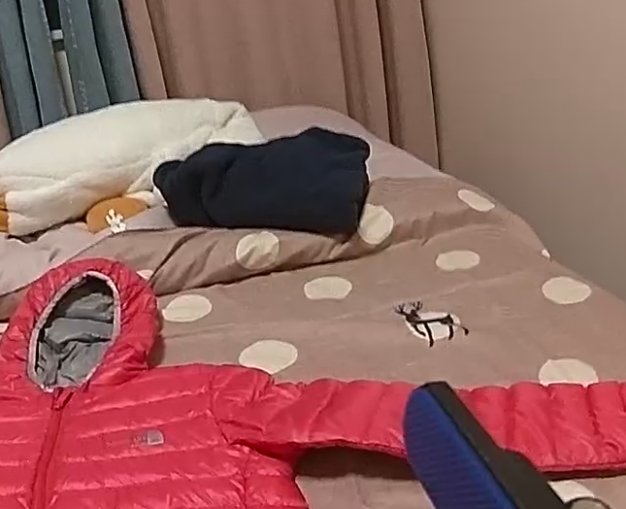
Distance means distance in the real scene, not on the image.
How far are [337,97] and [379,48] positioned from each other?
7.87 inches

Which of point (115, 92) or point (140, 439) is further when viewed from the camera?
point (115, 92)

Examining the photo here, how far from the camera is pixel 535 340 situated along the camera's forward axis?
0.633 m

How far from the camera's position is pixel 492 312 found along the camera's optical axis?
0.703 m

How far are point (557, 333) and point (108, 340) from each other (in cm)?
53.2

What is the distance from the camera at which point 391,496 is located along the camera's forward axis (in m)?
0.453

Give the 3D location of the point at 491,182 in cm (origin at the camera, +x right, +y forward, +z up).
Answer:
(49.6, 157.7, 18.6)

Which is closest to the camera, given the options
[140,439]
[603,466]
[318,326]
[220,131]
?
[603,466]

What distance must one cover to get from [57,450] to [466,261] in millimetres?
592

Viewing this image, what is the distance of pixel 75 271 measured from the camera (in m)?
0.728

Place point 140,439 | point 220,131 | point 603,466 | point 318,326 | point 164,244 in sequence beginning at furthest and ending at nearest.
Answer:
point 220,131 → point 164,244 → point 318,326 → point 140,439 → point 603,466

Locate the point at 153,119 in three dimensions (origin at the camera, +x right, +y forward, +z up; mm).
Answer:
(-288, 1048, 248)

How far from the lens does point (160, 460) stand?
1.564ft

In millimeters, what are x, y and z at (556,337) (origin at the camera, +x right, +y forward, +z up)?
(281, 634, -94)

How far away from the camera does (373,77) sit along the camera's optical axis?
1.685 m

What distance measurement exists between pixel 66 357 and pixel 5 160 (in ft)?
1.577

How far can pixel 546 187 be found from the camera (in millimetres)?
1341

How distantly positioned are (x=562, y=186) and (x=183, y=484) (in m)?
1.126

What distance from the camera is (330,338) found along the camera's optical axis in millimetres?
695

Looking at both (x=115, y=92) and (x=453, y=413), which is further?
(x=115, y=92)

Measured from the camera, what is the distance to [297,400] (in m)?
0.528

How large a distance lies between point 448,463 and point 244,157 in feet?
2.756

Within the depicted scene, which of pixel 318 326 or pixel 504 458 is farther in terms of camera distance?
pixel 318 326
